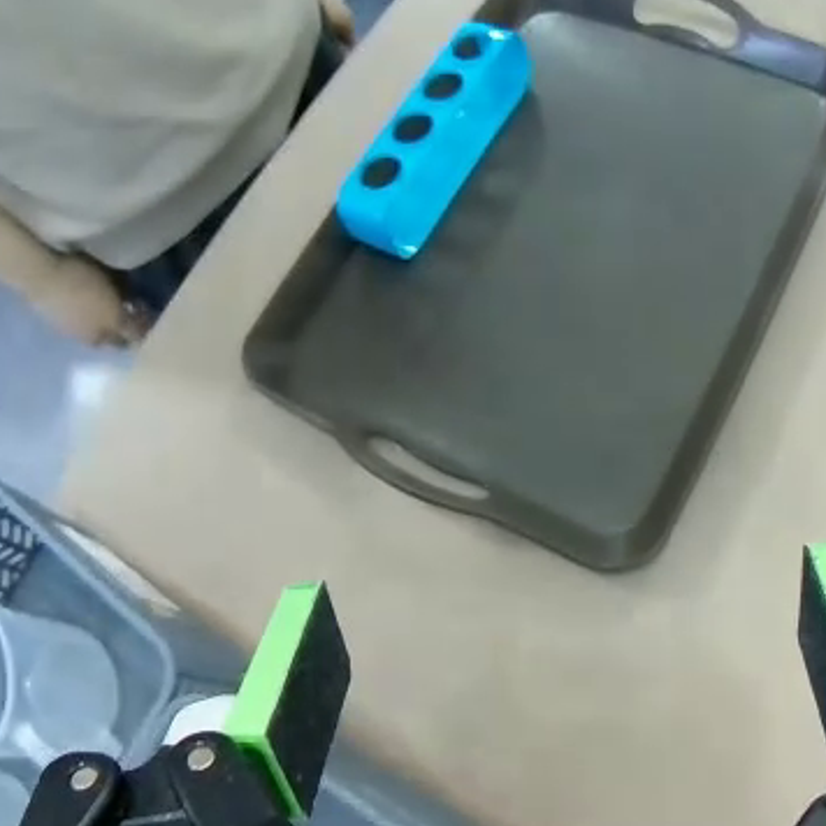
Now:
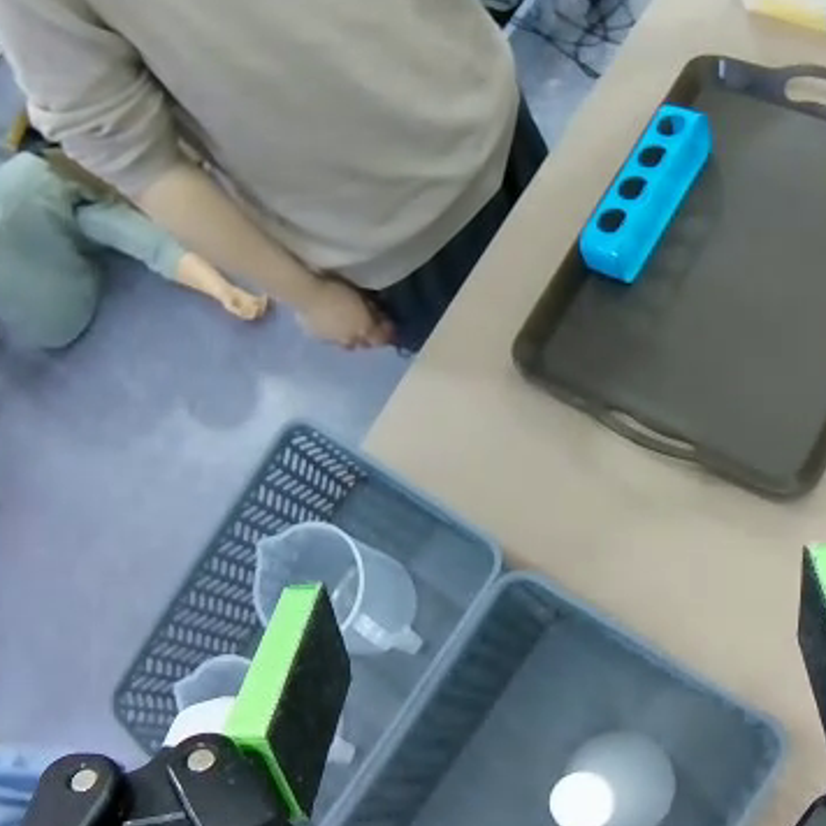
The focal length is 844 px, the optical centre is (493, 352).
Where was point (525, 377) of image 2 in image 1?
[260, 389]
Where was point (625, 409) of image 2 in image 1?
[394, 436]
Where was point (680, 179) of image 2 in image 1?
[485, 120]
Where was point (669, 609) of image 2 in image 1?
[450, 722]
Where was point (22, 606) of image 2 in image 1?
out of view
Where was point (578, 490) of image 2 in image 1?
[328, 550]
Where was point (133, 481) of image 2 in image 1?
out of view
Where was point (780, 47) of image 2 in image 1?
out of view
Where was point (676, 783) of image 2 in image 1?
out of view
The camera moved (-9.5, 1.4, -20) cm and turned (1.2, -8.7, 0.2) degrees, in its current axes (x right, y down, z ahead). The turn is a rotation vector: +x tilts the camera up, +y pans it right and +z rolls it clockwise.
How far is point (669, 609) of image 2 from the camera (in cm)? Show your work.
Same point in image 1: (450, 722)
Lens distortion: too large to triangulate
Depth by eye ~ 63.2 cm
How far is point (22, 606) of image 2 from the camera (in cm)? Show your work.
Same point in image 1: out of view, so can't triangulate
Depth by eye ~ 201.3 cm
